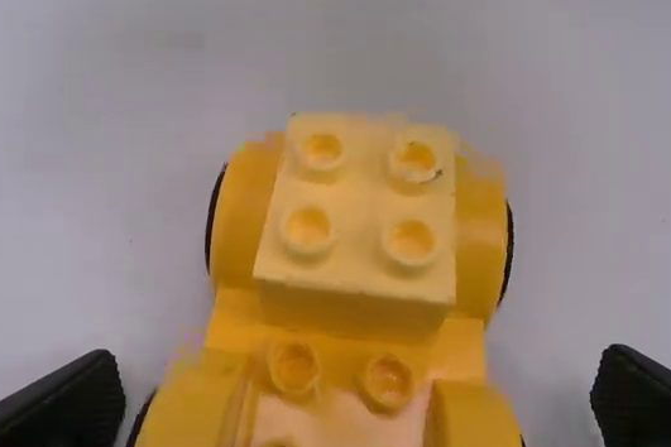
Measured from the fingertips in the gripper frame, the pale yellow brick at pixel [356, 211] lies 1 mm left, 35 mm up and 2 mm forward.
